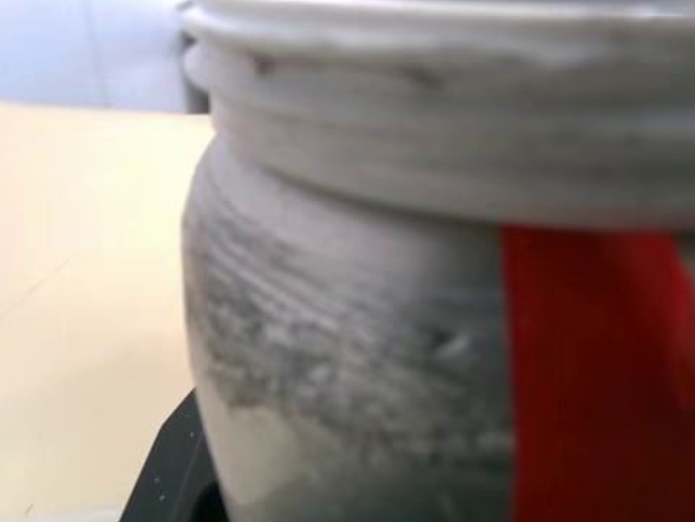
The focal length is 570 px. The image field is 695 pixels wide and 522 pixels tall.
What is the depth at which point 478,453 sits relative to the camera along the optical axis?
0.224 feet

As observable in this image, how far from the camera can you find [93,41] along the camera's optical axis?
2.908ft

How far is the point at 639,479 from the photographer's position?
0.062 meters

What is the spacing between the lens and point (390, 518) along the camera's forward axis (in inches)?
2.49

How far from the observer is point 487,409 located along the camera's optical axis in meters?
0.081

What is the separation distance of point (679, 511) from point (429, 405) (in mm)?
35

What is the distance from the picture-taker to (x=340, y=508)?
64 mm

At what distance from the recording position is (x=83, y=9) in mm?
863

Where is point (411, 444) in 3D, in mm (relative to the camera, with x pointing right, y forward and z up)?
(8, 70, -23)

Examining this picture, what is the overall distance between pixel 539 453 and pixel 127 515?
58mm

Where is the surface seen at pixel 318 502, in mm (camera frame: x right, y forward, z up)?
(-3, 64, -27)

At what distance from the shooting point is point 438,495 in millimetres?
66

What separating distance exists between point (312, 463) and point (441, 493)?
16 mm

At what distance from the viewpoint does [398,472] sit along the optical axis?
2.65 inches

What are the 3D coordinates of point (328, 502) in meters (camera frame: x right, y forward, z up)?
(-0.002, 0.064, -0.027)
